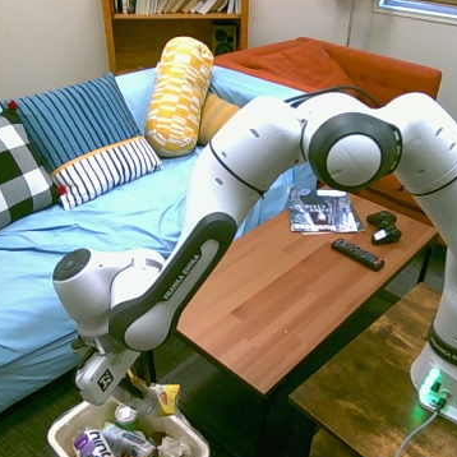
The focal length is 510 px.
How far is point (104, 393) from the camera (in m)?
0.877
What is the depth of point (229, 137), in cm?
70.8
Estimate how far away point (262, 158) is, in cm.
69.9
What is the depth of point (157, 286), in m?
0.723
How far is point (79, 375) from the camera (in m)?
0.839
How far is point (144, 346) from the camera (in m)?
0.753
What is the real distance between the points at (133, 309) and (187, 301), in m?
0.078
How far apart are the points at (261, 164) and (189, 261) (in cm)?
16.8
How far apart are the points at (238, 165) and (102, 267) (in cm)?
27.1
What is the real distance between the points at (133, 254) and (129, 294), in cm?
9.0
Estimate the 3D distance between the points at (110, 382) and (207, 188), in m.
0.407
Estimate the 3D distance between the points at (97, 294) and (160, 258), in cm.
11.5
